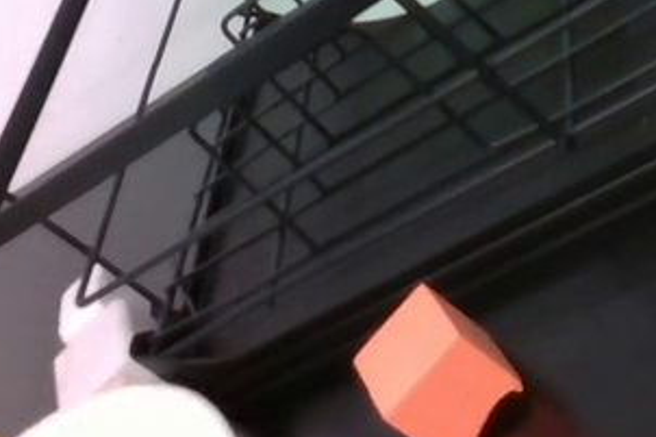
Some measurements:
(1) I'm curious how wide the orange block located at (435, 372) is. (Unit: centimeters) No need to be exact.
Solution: about 5 centimeters
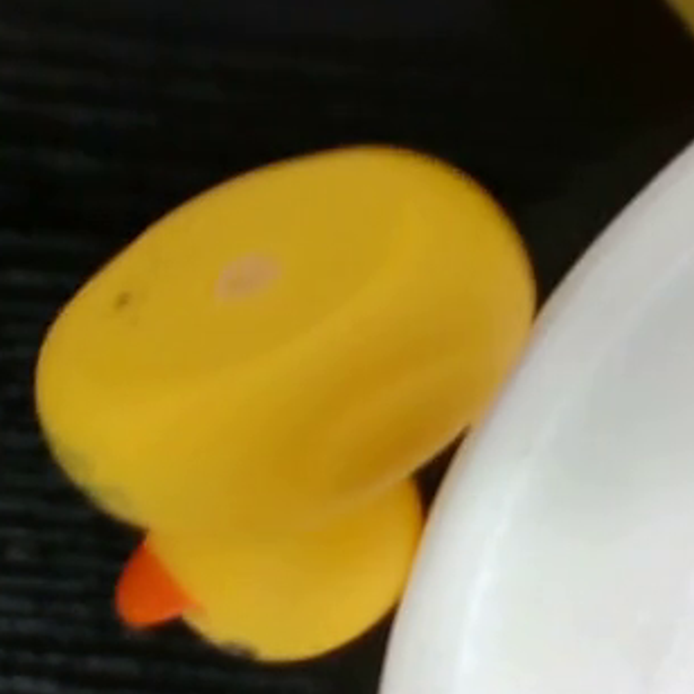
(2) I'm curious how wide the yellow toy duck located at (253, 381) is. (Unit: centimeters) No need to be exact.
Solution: about 4 centimeters
